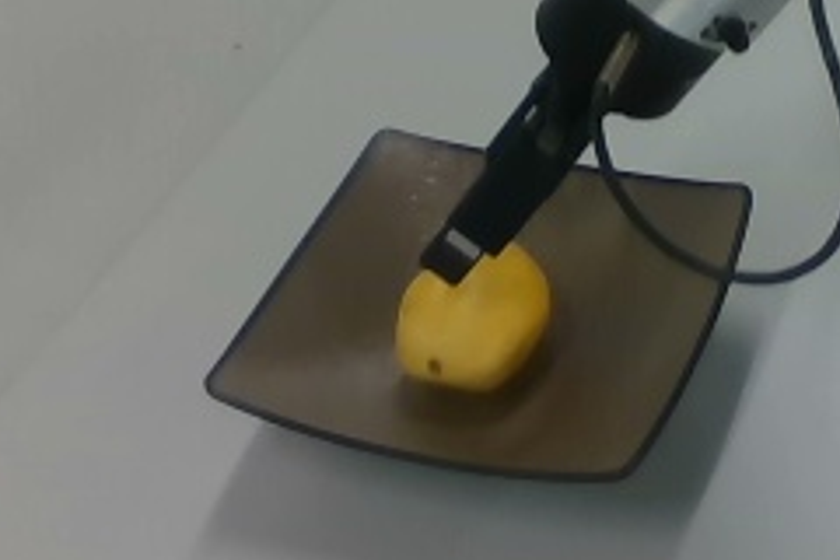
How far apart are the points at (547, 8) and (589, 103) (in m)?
0.044
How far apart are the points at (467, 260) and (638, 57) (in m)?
0.124
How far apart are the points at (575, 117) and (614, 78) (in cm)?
2.6
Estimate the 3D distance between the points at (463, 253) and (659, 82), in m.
0.118
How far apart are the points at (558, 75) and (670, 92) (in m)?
0.047
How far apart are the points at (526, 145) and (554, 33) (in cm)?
5.0
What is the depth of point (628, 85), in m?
0.877
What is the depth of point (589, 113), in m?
0.888
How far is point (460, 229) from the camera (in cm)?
89.0
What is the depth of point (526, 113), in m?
0.914
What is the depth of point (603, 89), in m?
0.880
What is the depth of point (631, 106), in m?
0.886
